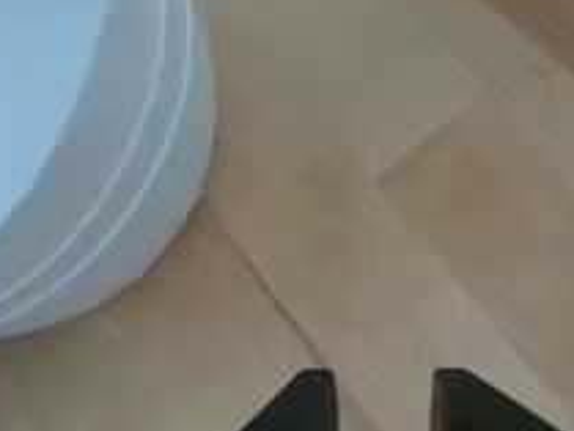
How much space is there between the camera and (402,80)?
0.293 meters

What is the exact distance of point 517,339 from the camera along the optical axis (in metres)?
0.259

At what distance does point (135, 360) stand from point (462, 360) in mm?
105

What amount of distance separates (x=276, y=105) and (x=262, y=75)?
1.3 cm

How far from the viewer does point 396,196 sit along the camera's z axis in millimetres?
282

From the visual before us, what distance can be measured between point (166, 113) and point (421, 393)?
110 millimetres

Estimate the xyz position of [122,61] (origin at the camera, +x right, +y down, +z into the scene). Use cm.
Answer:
(-4.0, -3.8, 22.3)

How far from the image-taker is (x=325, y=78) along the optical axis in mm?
301

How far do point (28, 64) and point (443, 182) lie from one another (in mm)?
138

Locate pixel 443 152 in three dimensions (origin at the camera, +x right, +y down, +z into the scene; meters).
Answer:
(0.050, -0.020, 0.283)

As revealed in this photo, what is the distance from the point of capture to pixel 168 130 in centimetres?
24.6

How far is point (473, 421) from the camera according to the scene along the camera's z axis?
0.288 feet

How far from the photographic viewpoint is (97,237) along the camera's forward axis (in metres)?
0.237

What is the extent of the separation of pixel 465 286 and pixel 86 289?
11.1 cm

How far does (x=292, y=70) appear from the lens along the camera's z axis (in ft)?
1.003

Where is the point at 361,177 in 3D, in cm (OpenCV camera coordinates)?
(2.4, -1.2, 28.8)

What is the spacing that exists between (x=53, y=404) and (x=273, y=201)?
0.099 metres

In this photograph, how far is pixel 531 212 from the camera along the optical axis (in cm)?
26.9
